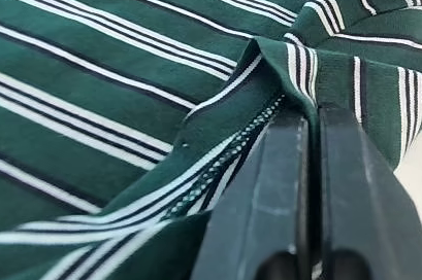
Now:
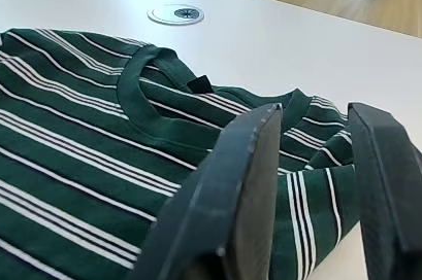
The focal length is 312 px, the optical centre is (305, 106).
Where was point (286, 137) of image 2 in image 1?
out of view
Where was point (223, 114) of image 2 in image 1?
out of view
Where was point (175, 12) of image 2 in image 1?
out of view
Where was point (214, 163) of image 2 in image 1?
on the gripper
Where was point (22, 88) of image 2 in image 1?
out of view
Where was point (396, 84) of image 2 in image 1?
out of view
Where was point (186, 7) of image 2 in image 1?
out of view
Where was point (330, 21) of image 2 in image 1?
out of view
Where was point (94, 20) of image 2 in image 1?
out of view
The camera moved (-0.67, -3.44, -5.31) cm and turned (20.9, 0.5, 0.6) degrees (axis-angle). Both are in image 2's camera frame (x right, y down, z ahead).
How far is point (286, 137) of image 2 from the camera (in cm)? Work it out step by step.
Same point in image 1: out of view, so can't triangulate
Estimated depth: about 21.5 cm
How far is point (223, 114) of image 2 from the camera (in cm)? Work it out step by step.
Same point in image 1: out of view, so can't triangulate
Estimated depth: about 21.7 cm
